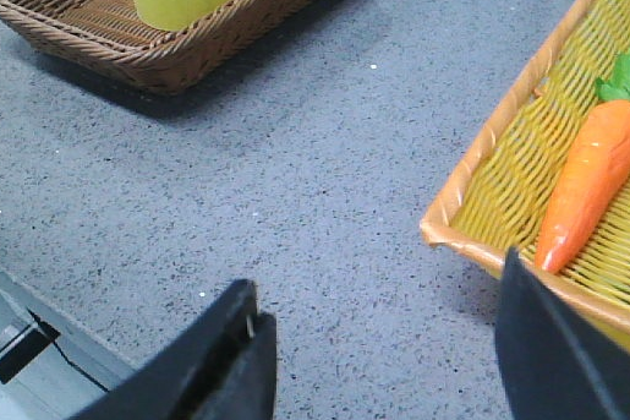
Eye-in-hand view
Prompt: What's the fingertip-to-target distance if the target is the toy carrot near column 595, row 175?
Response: Roughly 0.26 metres.

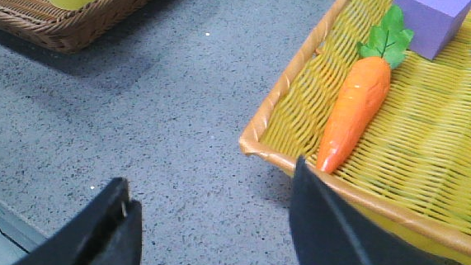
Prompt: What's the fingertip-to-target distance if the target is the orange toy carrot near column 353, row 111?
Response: Roughly 0.26 metres.

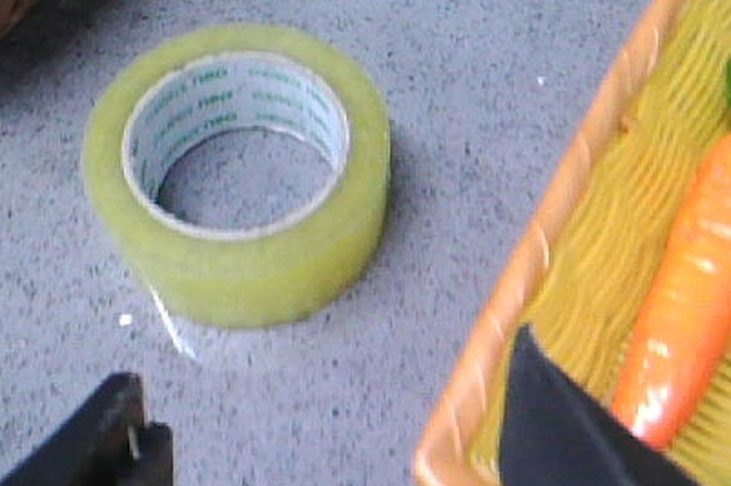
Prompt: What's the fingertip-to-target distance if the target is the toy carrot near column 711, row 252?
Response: Roughly 0.23 metres.

